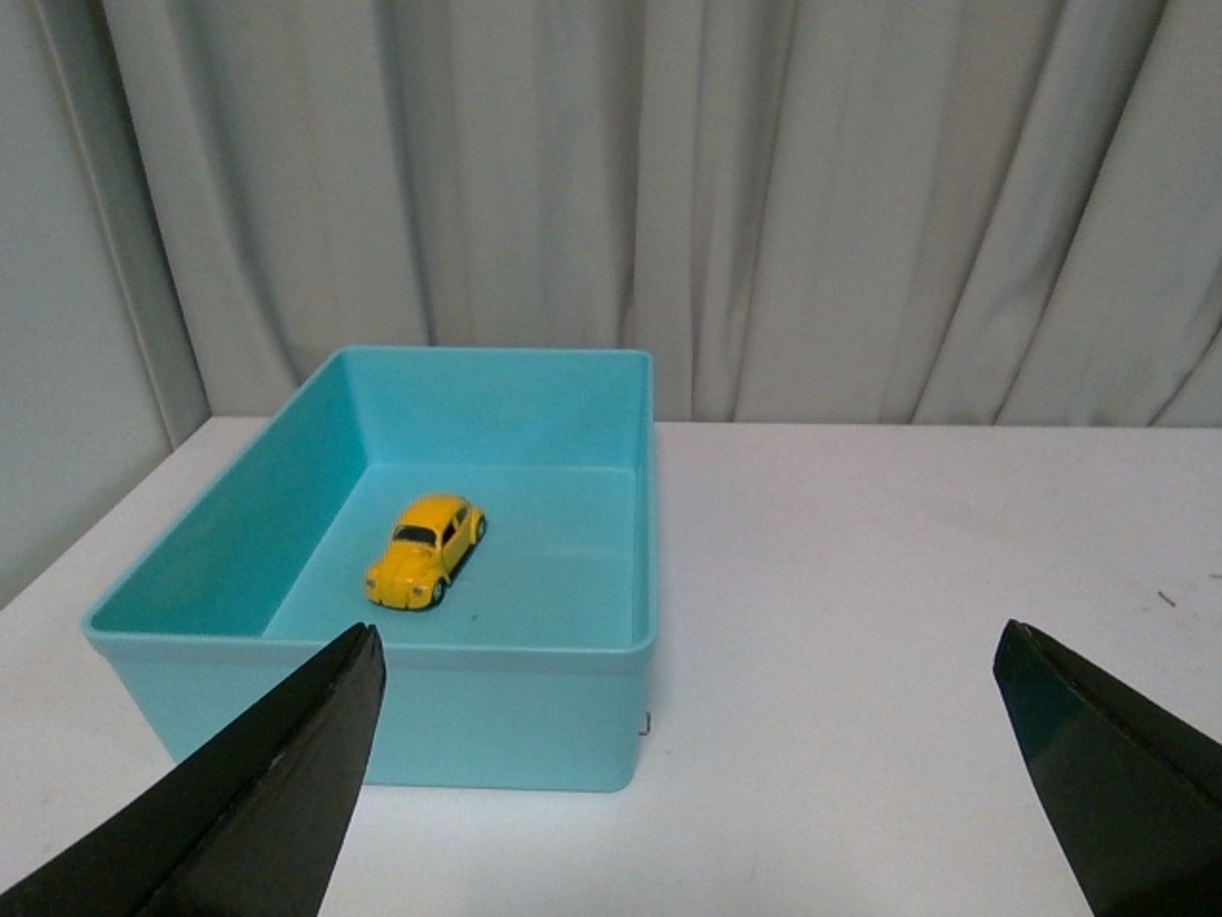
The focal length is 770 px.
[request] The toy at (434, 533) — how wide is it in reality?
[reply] A gripper closing on the toy at (434, 533) needs an opening of about 0.05 metres.
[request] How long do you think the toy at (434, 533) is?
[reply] Tip to tip, the toy at (434, 533) measures about 0.09 metres.
